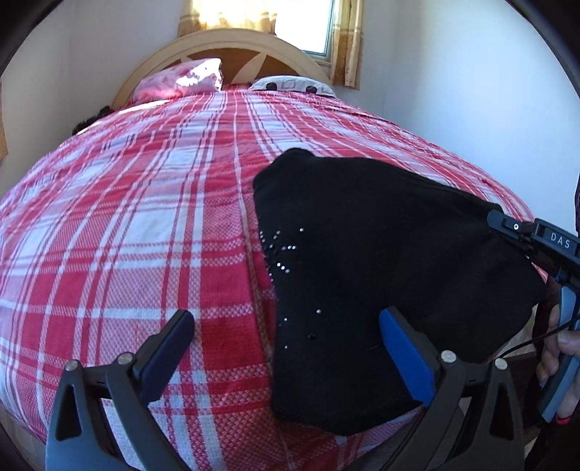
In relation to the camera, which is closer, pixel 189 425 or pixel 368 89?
pixel 189 425

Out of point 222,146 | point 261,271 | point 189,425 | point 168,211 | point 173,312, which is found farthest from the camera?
point 222,146

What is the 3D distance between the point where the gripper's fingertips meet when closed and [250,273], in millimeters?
27

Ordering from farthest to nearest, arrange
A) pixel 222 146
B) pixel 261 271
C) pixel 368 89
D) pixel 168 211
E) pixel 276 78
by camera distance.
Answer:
1. pixel 368 89
2. pixel 276 78
3. pixel 222 146
4. pixel 168 211
5. pixel 261 271

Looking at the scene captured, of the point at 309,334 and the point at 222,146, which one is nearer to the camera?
the point at 309,334

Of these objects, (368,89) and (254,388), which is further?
(368,89)

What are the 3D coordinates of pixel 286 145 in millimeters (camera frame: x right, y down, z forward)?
(6, -154, 310)

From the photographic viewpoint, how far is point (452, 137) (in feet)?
3.831

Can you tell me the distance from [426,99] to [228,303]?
213.3cm

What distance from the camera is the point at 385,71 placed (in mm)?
1459

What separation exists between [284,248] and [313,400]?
0.273ft

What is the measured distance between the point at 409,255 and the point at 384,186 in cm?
5.0

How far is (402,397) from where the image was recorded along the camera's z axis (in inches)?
2.93

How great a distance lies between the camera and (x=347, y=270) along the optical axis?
0.117m

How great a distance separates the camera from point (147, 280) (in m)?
0.119

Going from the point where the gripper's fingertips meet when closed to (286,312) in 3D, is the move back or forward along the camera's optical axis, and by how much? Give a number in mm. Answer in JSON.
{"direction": "back", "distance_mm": 22}

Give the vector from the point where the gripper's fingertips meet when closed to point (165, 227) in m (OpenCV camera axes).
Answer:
(-0.090, -0.050, 0.023)

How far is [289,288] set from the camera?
0.379 feet

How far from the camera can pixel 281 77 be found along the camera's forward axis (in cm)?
118.6

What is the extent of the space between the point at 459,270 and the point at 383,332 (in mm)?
66

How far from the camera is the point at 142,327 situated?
99 mm

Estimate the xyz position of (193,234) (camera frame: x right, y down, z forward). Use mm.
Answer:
(-65, -9, 152)

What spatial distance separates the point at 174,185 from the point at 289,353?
0.622 ft

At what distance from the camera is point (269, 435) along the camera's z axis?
7.6cm

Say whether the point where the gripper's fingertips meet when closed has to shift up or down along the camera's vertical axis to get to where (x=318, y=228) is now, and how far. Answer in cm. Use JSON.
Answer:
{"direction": "up", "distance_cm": 4.6}

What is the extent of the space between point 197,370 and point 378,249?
4.60 inches

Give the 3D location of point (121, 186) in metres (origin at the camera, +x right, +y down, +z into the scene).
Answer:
(-0.183, -0.070, 0.196)
